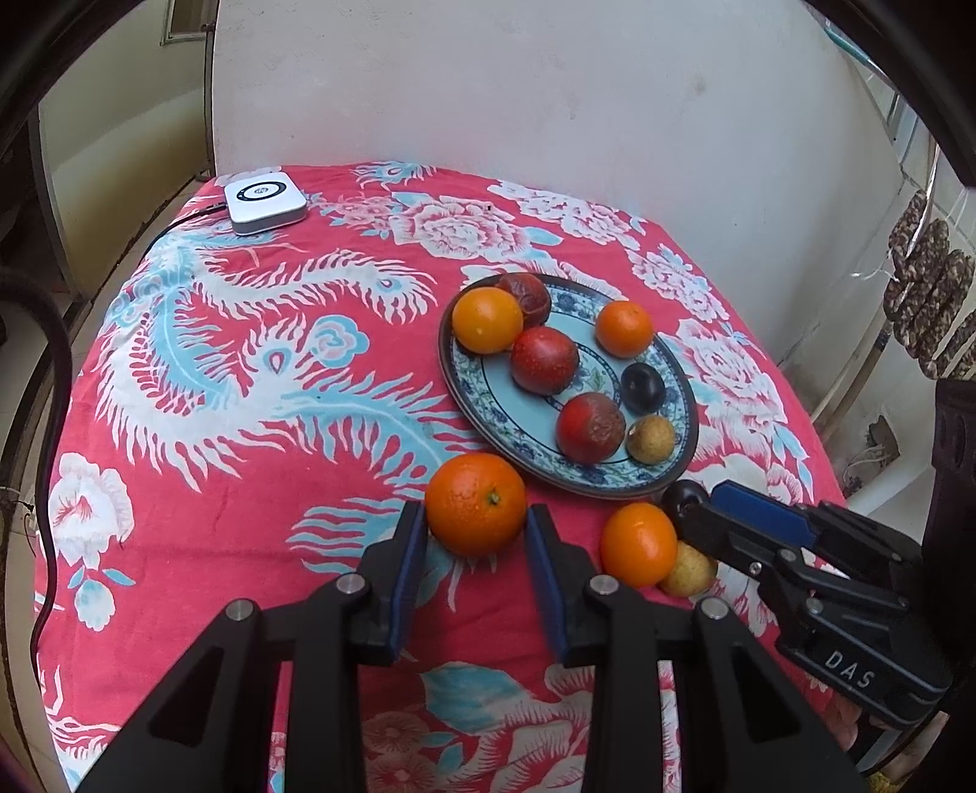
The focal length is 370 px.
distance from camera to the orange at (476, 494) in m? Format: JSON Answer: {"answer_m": 0.109}
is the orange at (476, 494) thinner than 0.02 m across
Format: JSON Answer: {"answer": false}
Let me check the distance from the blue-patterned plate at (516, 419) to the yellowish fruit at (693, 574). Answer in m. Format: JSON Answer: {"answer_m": 0.103}
